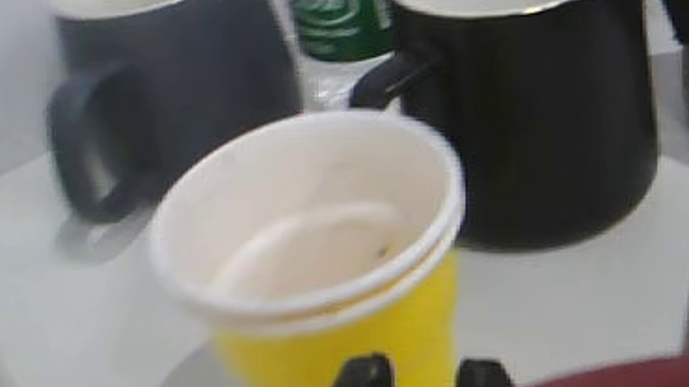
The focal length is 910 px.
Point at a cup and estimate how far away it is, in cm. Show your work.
Position in the image: (174, 51)
Edge pixels: (49, 113), (275, 19)
Size in pixels = √((275 - 49)² + (113 - 19)²) = 245 px
Physical size ≈ 8.2 cm
Depth = focal length · physical size / size in pixels = 910 · 8.2 / 245 = 30.5 cm
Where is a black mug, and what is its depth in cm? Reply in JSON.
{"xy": [518, 13], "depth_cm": 24.4}
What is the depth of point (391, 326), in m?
0.182
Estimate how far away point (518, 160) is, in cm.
26.6
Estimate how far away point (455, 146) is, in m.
0.270
